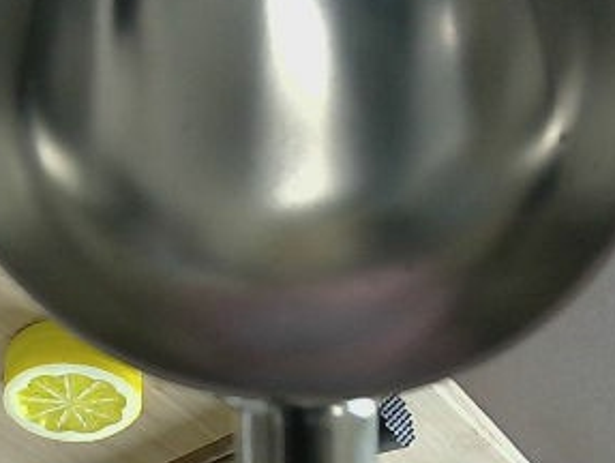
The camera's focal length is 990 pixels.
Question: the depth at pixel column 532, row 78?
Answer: 9.6cm

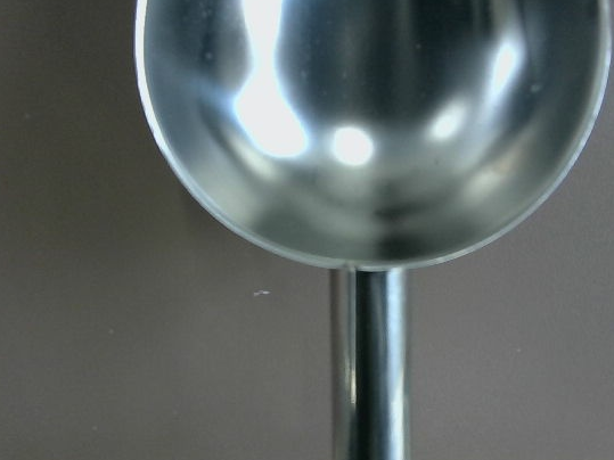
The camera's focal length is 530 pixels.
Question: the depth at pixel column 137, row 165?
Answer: 17.8cm

